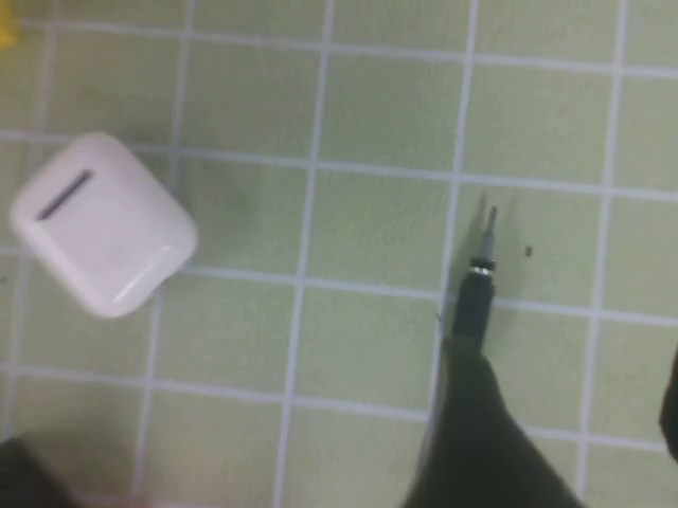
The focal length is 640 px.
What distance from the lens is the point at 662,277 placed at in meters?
0.21

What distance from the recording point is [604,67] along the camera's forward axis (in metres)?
0.22

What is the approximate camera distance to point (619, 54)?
0.22 metres

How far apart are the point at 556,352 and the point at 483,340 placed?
0.02m

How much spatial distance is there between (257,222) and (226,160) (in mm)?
25

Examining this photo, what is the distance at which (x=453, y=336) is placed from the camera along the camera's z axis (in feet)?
0.70

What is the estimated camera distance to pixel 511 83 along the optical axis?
22.0cm

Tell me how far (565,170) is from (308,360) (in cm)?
10.8

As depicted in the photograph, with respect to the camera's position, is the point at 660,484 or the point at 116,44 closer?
the point at 660,484

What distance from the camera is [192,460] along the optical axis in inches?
8.80

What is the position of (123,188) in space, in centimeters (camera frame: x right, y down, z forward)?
(-6.6, -2.5, 20.1)

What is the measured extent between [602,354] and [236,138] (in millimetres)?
144

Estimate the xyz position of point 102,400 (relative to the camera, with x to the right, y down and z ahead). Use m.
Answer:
(-0.082, 0.047, 0.227)

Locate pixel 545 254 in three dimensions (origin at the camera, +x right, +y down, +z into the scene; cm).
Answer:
(7.0, -0.4, 21.6)

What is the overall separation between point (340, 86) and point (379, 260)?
0.205ft

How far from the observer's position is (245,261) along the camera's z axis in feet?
0.73

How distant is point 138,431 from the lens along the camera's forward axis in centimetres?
22.5

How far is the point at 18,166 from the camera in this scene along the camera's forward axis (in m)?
0.23

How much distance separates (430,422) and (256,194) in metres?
0.10
